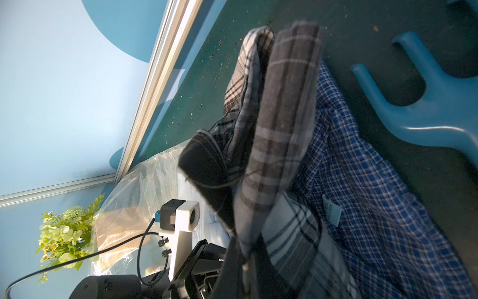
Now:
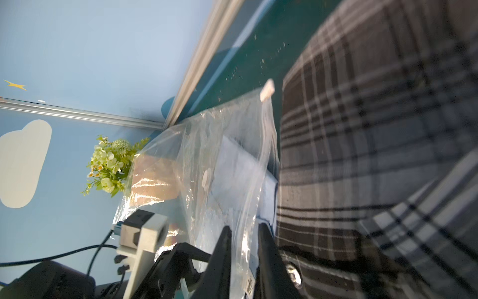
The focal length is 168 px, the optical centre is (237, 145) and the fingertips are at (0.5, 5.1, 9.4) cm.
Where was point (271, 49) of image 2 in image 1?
[193, 105]
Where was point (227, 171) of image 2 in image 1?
[188, 196]
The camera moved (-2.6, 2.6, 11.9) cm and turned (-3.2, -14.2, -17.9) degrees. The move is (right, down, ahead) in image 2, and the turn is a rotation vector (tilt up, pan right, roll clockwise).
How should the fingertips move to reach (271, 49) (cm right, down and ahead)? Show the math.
Same point in image 1: (193, 105)
Lens distortion: small
Corrected for the turn = (193, 105) rotated by (3.2, 14.2, 17.9) degrees = (250, 91)
Parallax in y = 91 - 49 = 42 px
Pixels from centre = 91 - 145 = -54 px
Depth = (focal length * move down - pixels from centre * move ahead) / parallax = (168 * 2.6 - (-54) * 11.9) / 42 = (436.8 - (-642.6)) / 42 = 1079.4 / 42 = 25.7 cm
Right of the camera ~ 5.1 cm
Down from the camera ~ -13.6 cm
From the fingertips = (right, down, depth) - fingertips = (5.1, -13.6, 25.7) - (0.5, 5.1, 9.4) = (4.6, -18.7, 16.3) cm
If I closed now, would that point be between the fingertips? no
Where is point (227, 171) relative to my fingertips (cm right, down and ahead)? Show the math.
Same point in image 1: (188, 196)
Lens distortion: small
Corrected for the turn = (188, 196) rotated by (3.2, 14.2, 17.9) degrees = (220, 174)
Parallax in x = 220 - 227 = -7 px, too small to triangulate
Estimated depth ~ 33.2 cm
Right of the camera ~ -2.0 cm
Down from the camera ~ 4.8 cm
From the fingertips = (right, down, depth) - fingertips = (-2.0, 4.8, 33.2) - (0.5, 5.1, 9.4) = (-2.5, -0.3, 23.8) cm
If I closed now, would that point be between the fingertips? no
